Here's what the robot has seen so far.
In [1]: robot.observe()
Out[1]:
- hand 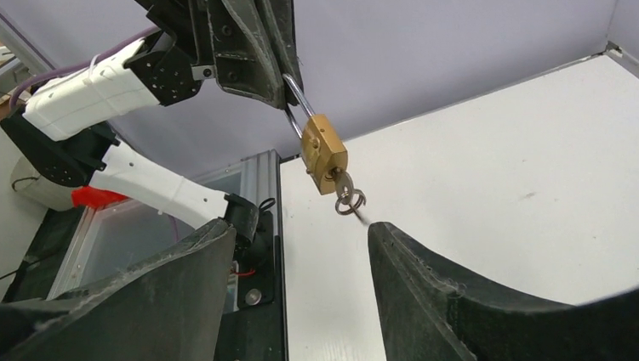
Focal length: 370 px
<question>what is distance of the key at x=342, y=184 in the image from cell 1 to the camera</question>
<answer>roughly 0.174 m</answer>
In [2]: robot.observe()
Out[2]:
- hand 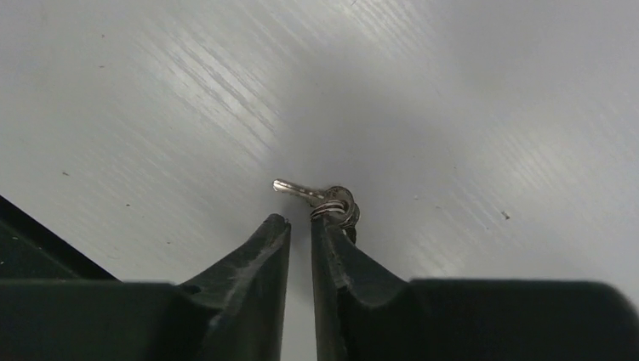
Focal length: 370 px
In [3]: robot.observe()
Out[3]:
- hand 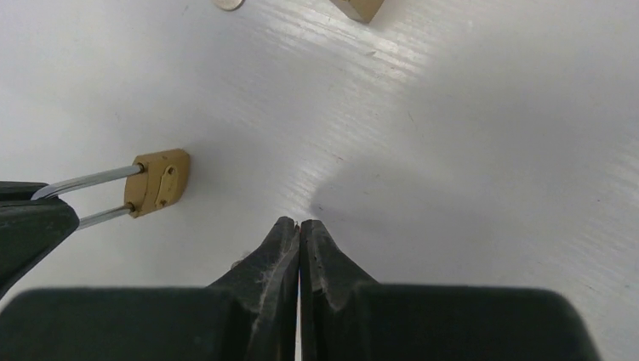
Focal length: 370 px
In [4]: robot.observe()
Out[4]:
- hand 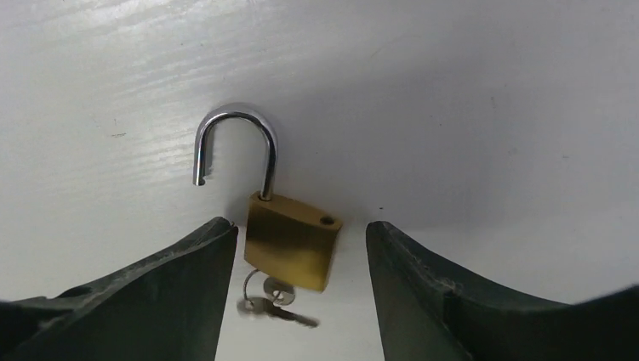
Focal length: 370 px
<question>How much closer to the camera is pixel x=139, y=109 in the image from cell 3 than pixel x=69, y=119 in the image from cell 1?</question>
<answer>0.241 m</answer>
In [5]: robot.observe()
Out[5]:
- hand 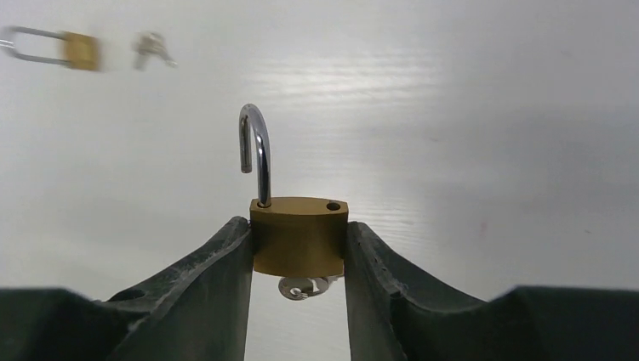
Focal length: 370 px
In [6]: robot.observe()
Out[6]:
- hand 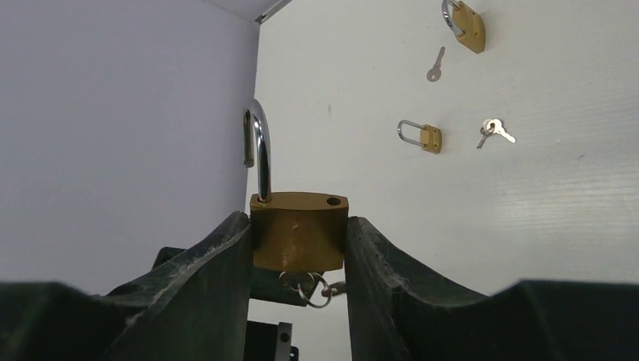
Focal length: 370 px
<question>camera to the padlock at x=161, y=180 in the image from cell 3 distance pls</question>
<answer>roughly 0.158 m</answer>
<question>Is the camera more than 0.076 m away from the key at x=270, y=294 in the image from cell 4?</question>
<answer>yes</answer>
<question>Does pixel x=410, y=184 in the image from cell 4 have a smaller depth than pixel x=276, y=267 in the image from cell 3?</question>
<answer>no</answer>
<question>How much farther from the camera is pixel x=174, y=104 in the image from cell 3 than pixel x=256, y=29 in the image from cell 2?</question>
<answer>0.038 m</answer>
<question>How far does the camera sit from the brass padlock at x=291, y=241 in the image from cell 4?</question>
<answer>roughly 0.149 m</answer>
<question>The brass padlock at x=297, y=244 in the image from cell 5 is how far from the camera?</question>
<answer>roughly 0.135 m</answer>
